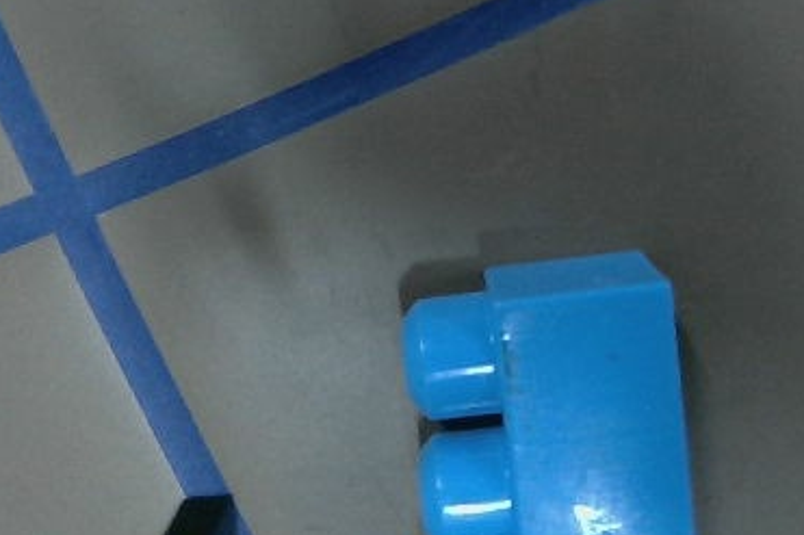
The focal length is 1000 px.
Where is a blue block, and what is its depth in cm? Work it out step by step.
Pixel: (568, 494)
Edges: (421, 483), (688, 458)
Size in the image = sqrt((688 - 421)^2 + (483 - 458)^2) = 268 px
Actual size ≈ 5.2 cm
Distance = focal length * actual size / size in the image = 1000 * 5.2 / 268 = 19.4 cm
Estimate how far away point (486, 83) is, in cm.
20.6
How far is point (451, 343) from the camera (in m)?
0.193
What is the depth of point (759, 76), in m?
0.209
